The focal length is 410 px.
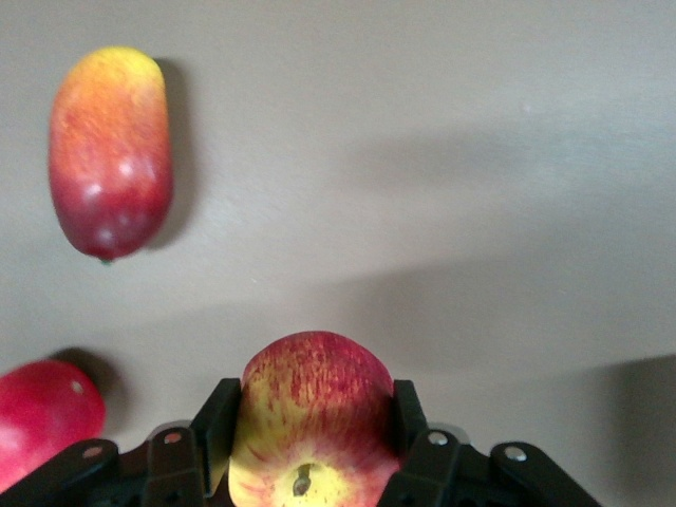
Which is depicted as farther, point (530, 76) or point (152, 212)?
point (530, 76)

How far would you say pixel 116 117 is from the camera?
215mm

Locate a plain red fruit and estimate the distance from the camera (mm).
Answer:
(42, 417), 238 mm

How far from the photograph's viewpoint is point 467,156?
10.40 inches

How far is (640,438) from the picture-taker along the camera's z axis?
0.29 m

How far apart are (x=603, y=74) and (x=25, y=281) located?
16.06 inches

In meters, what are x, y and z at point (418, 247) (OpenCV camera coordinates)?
(0.052, -0.007, 0.274)

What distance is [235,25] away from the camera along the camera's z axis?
25.4 cm

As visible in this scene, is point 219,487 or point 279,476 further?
point 219,487

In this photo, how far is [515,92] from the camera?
0.844 feet

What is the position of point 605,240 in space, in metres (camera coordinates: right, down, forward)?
(0.176, -0.012, 0.271)

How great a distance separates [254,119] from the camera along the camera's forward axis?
0.26 meters

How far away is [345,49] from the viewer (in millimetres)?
255

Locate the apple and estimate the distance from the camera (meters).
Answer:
(313, 423), 0.129 meters

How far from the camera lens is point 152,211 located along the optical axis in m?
0.23

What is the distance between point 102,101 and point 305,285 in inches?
6.19

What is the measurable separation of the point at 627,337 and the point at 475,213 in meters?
0.14

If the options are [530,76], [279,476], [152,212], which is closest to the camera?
[279,476]

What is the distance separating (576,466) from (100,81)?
39.6 centimetres
